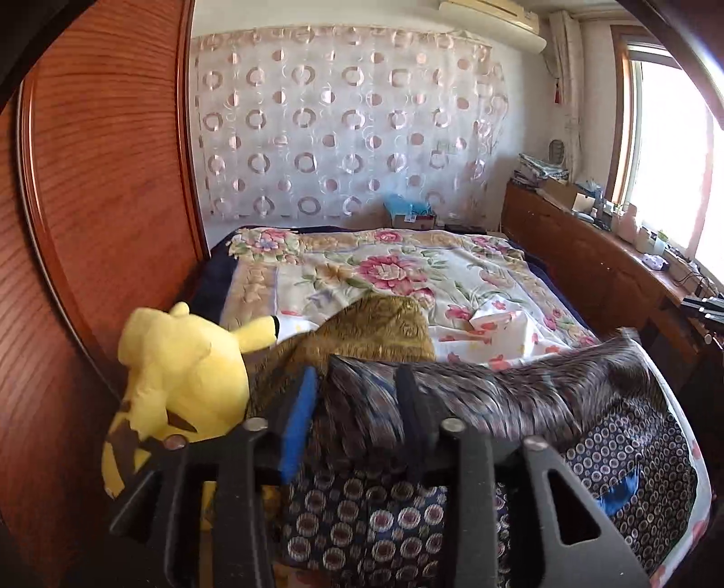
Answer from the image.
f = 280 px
**Question:** How far does the floral bedspread at (384, 271) lie from the point of view of this shot?
**Answer:** 96.1 centimeters

**Question:** Distance from camera to the point at (364, 239) minus distance to the olive-brown cloth at (384, 325): what is it?
**Answer:** 90.4 centimeters

**Question:** how far past the yellow plush toy at (181, 375) is the wooden sideboard at (588, 253), depth-wise
**Answer:** 89.8 centimeters

**Question:** From this vantage point, how far off is the point at (526, 260)?
**Answer:** 118.7 centimeters

**Question:** whether the point at (544, 206) is farther from the viewer than the point at (148, 316)
Write 1 for yes and 0 for no.
**Answer:** 1

**Question:** What is the Euclidean distance between the yellow plush toy at (181, 375) and the floral bedspread at (384, 271)?
**Answer:** 75.7 centimeters

